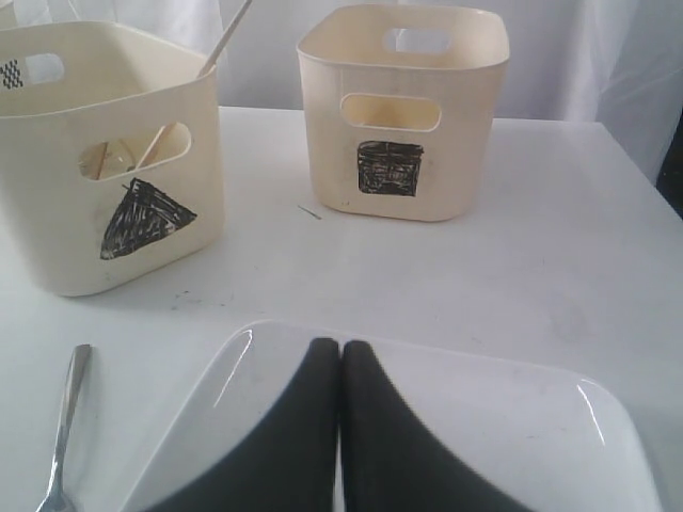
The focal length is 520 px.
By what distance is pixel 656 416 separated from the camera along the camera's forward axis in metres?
0.316

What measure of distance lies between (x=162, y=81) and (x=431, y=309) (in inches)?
12.26

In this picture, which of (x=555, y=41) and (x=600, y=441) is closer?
(x=600, y=441)

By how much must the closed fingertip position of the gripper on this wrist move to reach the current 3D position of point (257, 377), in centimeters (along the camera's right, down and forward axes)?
(-5.2, 5.9, 22.2)

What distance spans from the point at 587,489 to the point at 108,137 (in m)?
0.352

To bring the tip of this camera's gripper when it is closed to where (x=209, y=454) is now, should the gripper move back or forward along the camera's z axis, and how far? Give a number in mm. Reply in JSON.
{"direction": "forward", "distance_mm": 177}

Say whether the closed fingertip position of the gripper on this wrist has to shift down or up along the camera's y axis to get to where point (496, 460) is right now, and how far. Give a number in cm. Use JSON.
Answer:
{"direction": "down", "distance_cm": 9.1}

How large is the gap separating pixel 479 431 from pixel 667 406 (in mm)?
118

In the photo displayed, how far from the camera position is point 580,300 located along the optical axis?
1.327 feet

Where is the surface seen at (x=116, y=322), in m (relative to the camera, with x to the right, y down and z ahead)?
(-0.165, 0.063, 0.393)

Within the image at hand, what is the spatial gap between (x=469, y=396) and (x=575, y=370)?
77mm

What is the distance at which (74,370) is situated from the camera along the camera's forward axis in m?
0.351

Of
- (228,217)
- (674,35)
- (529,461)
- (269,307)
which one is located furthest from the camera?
(674,35)

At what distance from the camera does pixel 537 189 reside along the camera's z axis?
1.809 ft

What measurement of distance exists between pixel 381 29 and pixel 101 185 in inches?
15.49

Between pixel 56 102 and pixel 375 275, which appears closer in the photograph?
pixel 375 275

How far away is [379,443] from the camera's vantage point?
0.076m

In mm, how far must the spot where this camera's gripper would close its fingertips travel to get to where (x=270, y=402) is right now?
220

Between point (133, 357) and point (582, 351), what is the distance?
306 mm

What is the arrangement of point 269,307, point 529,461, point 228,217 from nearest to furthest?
1. point 529,461
2. point 269,307
3. point 228,217

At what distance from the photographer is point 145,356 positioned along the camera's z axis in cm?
36.3

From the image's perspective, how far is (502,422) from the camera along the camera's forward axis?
12.31 inches

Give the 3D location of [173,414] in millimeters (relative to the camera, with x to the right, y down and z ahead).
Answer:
(-101, 108, 323)

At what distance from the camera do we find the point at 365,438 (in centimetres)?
7.8

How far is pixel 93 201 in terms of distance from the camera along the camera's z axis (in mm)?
368

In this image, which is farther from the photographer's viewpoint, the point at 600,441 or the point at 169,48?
the point at 169,48

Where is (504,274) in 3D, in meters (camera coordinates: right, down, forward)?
(0.136, 0.031, 0.433)
